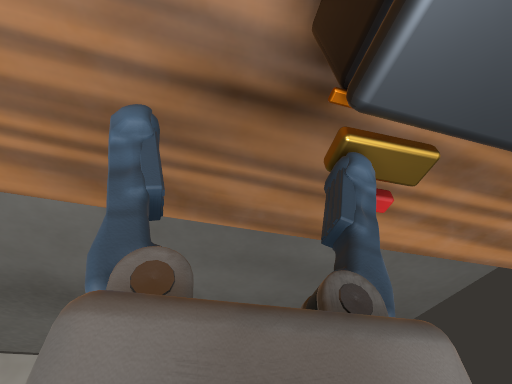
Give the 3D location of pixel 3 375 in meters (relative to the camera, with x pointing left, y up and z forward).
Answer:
(2.666, -1.937, 3.025)

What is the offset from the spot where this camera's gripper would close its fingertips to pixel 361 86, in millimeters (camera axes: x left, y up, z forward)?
(-42, 22, -14)

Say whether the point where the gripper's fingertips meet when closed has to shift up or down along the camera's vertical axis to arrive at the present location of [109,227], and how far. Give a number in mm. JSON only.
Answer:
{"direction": "down", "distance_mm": 26}

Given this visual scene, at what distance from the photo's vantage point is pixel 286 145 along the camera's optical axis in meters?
0.249

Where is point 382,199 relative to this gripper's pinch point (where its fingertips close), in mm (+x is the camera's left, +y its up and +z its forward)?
(-64, -21, 17)

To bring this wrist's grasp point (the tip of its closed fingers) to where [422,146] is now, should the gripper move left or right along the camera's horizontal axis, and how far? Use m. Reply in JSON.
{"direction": "right", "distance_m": 0.078}

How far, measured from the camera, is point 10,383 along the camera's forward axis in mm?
2997

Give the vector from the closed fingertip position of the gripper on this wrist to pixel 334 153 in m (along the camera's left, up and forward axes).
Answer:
(-0.038, 0.000, 0.007)

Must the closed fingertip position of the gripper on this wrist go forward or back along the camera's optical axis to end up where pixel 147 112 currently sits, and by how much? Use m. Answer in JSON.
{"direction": "back", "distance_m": 0.022}

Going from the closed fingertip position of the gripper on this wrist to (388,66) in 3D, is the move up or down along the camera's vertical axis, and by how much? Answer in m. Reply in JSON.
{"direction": "up", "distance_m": 0.026}

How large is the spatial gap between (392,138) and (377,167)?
1.4 cm

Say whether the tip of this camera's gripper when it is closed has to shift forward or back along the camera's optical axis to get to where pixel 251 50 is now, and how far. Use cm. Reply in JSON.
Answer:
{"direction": "forward", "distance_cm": 7.1}

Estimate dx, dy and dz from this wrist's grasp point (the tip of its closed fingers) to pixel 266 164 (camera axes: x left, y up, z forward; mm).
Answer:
(-12, 8, 141)

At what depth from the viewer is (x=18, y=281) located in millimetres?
2067

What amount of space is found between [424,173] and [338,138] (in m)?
0.048

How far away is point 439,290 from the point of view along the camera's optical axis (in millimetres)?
2339

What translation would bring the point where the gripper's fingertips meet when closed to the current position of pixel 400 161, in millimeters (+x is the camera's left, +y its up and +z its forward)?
(-69, -4, 9)

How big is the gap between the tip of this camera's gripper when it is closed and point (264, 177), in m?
0.153

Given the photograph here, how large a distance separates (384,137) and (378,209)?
0.037 metres

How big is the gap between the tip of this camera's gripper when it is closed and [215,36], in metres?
0.108
